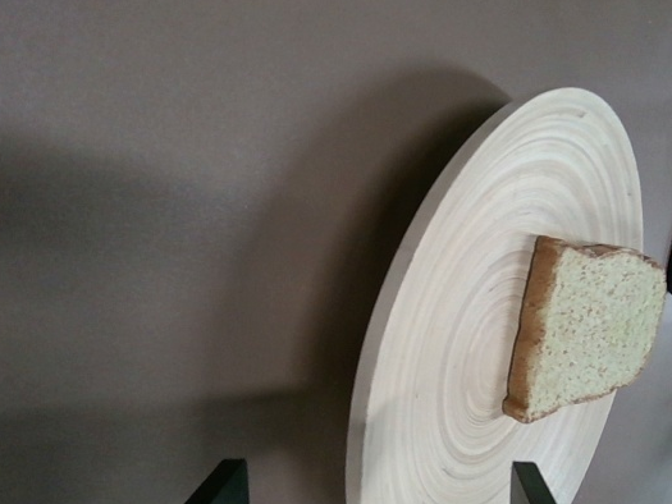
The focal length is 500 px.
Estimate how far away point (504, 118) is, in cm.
19.4
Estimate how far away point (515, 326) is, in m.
0.312
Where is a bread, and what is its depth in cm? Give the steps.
Pixel: (588, 330)
Edges: (573, 403), (603, 245)
Apparent size = √((603 − 573)² + (403 − 245)²) = 161 px
Physical size ≈ 11.0 cm
Depth = focal length × physical size ÷ apparent size = 500 × 11.0 ÷ 161 = 34.2 cm
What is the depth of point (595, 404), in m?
0.388
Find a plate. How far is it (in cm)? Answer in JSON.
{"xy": [508, 239], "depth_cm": 27.5}
